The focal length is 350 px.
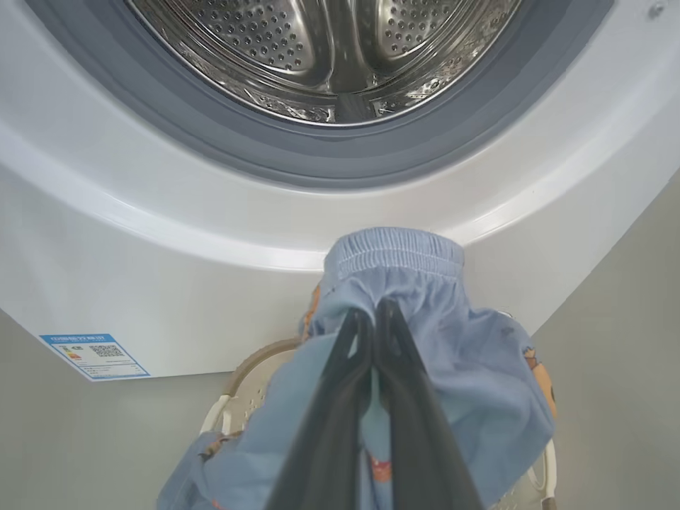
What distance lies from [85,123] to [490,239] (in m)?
0.314

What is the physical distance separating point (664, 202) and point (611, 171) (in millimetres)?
813

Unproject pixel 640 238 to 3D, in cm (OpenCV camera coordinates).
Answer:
(68.1, -4.0, 70.3)

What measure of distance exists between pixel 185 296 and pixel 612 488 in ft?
1.833

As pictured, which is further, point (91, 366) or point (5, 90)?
point (91, 366)

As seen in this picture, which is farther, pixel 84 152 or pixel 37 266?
pixel 37 266

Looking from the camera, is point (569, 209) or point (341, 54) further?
point (341, 54)

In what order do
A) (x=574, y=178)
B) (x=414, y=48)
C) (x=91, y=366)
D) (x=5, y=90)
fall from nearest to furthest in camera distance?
(x=5, y=90), (x=574, y=178), (x=91, y=366), (x=414, y=48)

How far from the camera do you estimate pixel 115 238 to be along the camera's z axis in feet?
0.912

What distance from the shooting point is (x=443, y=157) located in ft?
0.883

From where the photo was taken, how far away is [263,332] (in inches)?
15.55

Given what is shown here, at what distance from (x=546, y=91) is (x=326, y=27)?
364 millimetres

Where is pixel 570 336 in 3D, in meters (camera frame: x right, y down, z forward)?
(0.386, 0.137, 0.532)

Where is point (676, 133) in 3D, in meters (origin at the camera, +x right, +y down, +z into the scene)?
(0.264, -0.097, 0.239)

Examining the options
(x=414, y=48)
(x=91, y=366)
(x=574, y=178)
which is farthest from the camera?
(x=414, y=48)

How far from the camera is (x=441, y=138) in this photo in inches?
10.14

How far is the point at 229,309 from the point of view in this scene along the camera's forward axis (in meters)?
0.356

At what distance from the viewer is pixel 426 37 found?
501 millimetres

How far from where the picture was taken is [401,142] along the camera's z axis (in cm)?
26.8

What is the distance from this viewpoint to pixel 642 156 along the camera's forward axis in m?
0.255

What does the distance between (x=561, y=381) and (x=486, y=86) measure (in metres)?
0.455

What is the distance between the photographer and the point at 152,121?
9.34 inches

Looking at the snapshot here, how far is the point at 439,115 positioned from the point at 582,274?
0.869 feet
